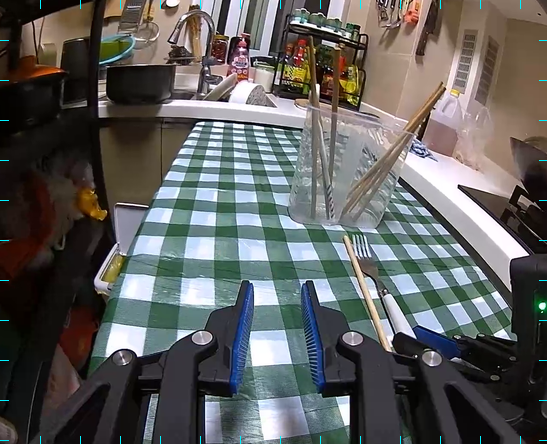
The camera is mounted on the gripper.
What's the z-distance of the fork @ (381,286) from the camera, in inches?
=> 10.5 inches
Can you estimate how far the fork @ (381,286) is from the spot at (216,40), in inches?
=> 49.7 inches
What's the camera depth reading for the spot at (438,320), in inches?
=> 9.2 inches
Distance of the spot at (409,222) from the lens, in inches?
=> 16.1 inches
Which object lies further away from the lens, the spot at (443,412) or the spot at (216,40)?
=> the spot at (216,40)
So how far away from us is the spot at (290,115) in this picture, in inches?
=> 29.1 inches
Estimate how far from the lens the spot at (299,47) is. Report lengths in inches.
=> 38.3 inches
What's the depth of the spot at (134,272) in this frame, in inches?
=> 8.9 inches
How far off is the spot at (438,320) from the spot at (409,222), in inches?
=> 8.4 inches
